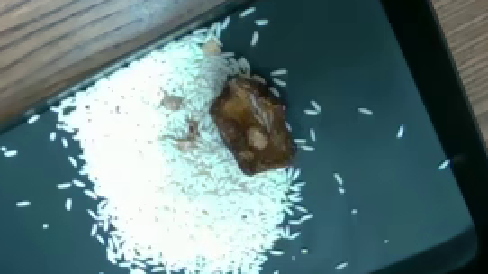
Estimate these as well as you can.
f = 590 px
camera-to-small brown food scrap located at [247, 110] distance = 24.9 cm.
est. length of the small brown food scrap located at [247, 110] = 4.2 cm.
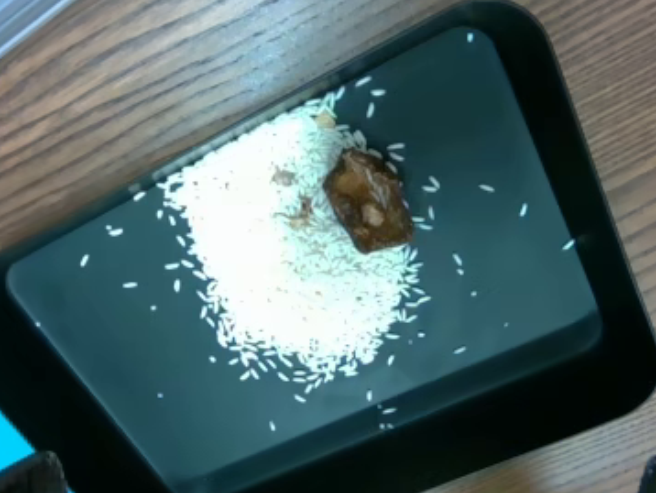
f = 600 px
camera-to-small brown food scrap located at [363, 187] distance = 24.1 cm.
